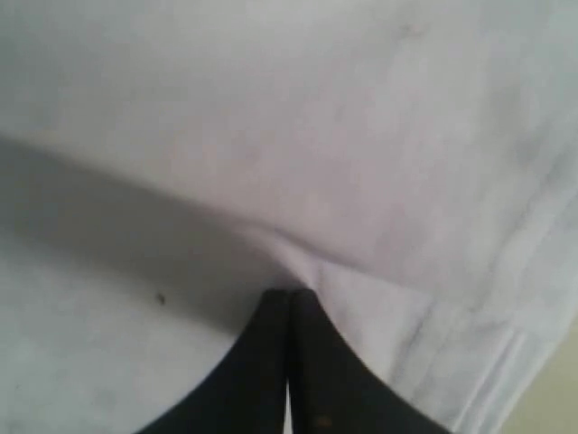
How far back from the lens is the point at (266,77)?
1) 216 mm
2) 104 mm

2

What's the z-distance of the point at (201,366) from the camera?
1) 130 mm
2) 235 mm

1

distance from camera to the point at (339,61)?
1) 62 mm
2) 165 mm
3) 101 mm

3

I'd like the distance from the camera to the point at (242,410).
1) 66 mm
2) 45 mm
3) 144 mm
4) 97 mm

1

